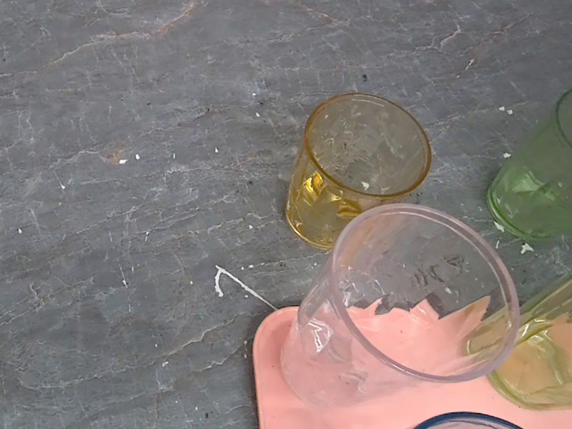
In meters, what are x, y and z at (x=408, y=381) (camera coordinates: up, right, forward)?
(-0.069, 0.050, 0.222)

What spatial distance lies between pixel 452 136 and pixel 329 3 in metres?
0.191

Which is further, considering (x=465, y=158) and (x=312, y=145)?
(x=465, y=158)

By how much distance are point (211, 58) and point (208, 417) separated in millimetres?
331

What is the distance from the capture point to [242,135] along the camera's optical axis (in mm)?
445

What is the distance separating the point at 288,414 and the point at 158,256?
147mm

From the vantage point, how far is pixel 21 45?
436mm

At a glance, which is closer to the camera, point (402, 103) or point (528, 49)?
point (402, 103)

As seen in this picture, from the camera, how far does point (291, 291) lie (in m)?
0.380

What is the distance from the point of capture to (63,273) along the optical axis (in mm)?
332

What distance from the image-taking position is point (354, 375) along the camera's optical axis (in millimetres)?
250

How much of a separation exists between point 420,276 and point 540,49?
0.398 meters

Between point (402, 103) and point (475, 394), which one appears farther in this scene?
point (402, 103)

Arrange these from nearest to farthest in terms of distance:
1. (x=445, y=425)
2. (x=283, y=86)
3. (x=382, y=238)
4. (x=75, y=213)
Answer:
1. (x=445, y=425)
2. (x=382, y=238)
3. (x=75, y=213)
4. (x=283, y=86)

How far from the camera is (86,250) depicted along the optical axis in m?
0.348

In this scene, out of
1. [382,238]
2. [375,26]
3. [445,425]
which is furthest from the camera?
[375,26]

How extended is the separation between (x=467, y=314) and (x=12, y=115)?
0.389 m

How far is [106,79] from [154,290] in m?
0.217

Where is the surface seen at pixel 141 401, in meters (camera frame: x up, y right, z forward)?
(-0.124, -0.100, 0.304)

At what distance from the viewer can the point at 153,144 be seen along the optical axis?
0.416 meters

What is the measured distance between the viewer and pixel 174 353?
0.328 metres

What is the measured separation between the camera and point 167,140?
42.2cm

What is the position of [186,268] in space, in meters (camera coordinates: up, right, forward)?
(-0.040, -0.080, 0.364)
